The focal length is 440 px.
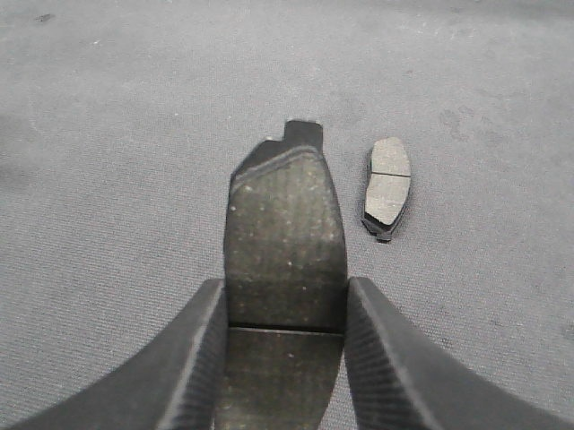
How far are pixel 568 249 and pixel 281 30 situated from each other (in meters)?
0.396

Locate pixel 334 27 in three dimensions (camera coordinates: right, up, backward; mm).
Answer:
(59, 218, -555)

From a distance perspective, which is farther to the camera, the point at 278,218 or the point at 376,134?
the point at 376,134

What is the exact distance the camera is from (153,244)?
0.359 metres

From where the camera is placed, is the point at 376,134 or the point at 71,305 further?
the point at 376,134

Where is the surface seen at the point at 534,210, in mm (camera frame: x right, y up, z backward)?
(204, -8, -368)

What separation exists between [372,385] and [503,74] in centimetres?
47.8

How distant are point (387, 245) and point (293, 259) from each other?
237 mm

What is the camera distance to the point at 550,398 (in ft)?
0.915

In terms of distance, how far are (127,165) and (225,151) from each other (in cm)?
9.1

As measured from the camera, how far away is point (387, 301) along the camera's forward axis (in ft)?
0.342

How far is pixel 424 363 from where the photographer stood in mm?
80

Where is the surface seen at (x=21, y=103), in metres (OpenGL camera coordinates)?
(-0.281, 0.105, -0.475)

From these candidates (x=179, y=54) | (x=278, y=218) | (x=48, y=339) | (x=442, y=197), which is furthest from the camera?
(x=179, y=54)

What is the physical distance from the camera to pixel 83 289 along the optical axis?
33.6 centimetres

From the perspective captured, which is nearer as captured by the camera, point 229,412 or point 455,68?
point 229,412

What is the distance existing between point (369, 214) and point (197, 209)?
0.475 feet

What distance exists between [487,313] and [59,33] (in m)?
0.570

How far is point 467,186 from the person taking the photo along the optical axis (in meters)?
0.386

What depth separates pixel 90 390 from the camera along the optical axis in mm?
67

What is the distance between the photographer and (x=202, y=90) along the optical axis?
483 mm

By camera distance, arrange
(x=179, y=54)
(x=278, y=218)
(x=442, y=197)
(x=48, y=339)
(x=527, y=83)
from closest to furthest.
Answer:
(x=278, y=218), (x=48, y=339), (x=442, y=197), (x=527, y=83), (x=179, y=54)

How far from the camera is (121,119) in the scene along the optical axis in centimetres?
45.5
